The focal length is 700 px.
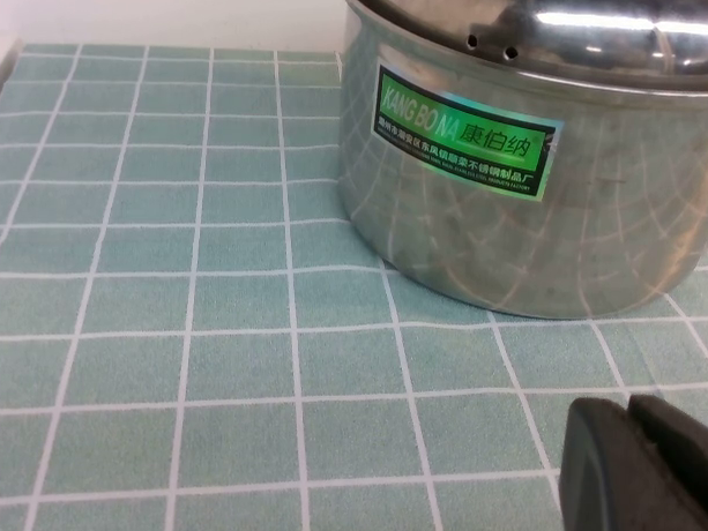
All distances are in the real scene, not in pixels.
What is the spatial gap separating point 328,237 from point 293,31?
0.26 m

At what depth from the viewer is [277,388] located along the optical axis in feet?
1.02

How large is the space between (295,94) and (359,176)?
19.2cm

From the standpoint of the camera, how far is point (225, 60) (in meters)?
0.57

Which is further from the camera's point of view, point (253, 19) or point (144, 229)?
point (253, 19)

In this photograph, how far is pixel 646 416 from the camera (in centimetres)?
10.2

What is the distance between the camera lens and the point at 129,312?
0.34 m

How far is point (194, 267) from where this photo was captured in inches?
14.51

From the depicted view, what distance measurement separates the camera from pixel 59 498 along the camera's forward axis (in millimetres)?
260

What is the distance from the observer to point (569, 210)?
1.026ft

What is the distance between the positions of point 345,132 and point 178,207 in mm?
111

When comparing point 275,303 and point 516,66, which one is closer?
point 516,66

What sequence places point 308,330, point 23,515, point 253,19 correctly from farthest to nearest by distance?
point 253,19 → point 308,330 → point 23,515

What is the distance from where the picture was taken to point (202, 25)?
1.896 ft

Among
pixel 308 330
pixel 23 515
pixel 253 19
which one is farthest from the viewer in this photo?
pixel 253 19

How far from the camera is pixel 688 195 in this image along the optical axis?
0.31 m

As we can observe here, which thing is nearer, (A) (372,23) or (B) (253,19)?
(A) (372,23)

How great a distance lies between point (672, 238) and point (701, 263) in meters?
0.10

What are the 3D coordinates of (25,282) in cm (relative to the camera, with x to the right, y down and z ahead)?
(-16.3, 0.8, 34.9)

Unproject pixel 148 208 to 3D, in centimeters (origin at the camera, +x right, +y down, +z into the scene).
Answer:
(-11.9, -3.3, 40.5)

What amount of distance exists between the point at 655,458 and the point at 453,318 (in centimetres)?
26.6

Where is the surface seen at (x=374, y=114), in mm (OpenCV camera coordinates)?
(10, -71, 329)

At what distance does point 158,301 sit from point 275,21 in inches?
12.78
